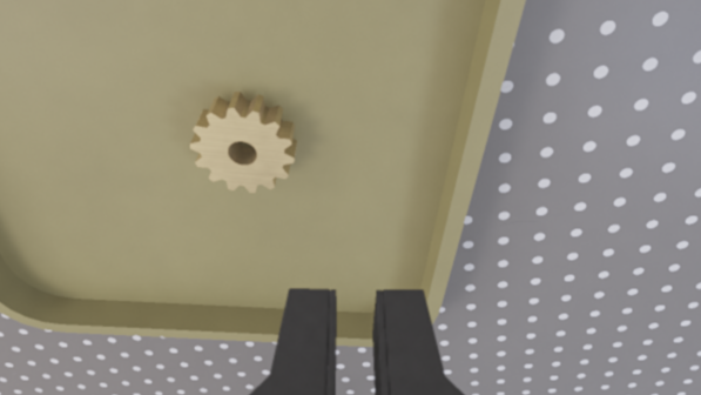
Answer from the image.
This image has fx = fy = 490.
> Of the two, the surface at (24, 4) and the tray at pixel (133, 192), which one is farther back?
The tray at pixel (133, 192)
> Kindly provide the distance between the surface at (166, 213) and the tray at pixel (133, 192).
0.7 in
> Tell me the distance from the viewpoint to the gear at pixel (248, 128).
7.8 in
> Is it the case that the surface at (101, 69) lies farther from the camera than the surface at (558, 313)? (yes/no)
No
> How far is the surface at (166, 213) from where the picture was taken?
9.7 in
